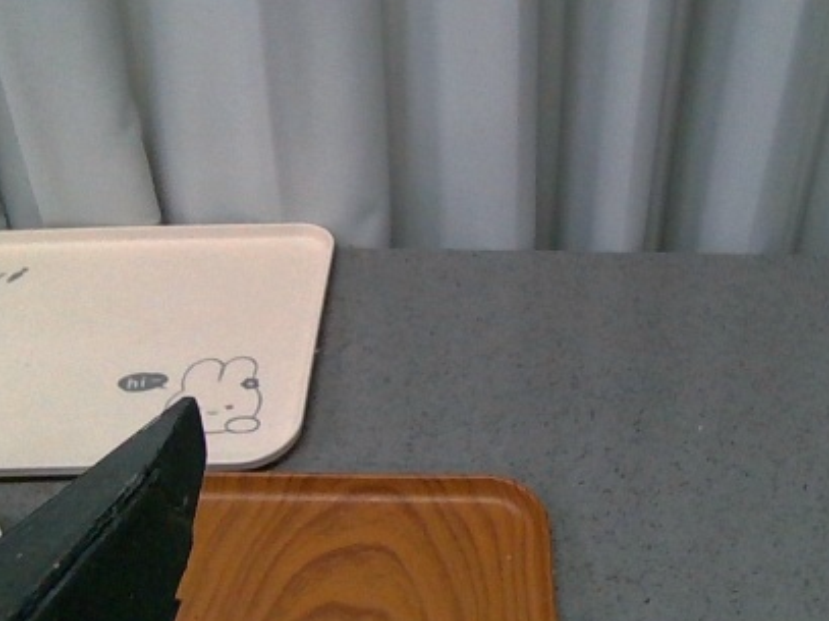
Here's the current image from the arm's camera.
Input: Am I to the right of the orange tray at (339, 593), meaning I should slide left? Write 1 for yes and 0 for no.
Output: 1
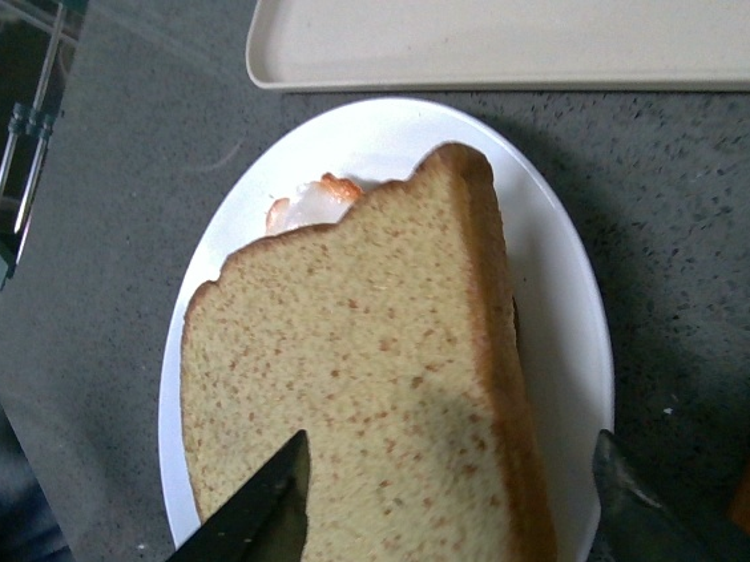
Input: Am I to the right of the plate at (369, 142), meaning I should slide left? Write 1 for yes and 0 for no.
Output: 1
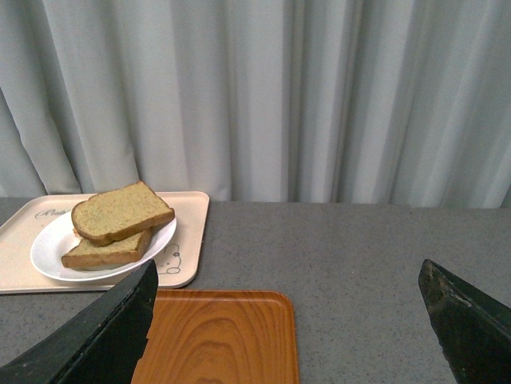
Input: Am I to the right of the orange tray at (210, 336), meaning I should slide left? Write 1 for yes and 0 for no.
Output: 1
